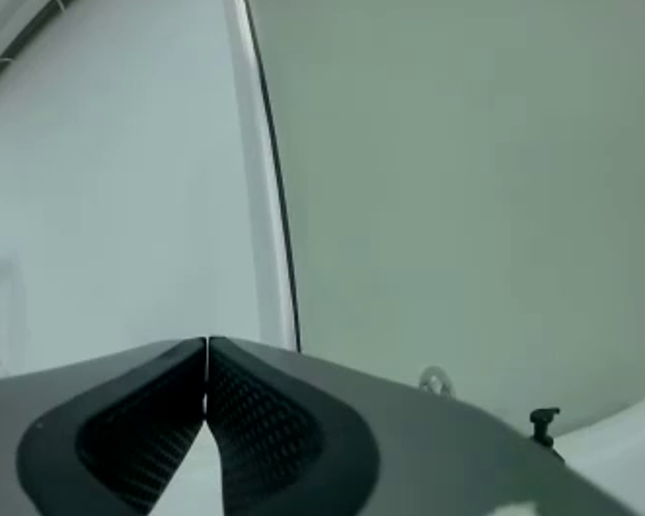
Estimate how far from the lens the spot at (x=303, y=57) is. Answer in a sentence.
The range from the camera to the spot at (x=303, y=57) is 79.3cm.
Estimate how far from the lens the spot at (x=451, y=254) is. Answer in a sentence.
The spot at (x=451, y=254) is at a depth of 72.0cm.
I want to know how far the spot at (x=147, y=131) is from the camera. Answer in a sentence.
Judging by eye, the spot at (x=147, y=131) is 69.0cm from the camera.
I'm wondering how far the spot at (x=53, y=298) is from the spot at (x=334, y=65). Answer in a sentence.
Measured point to point, the spot at (x=334, y=65) and the spot at (x=53, y=298) are 120.0cm apart.
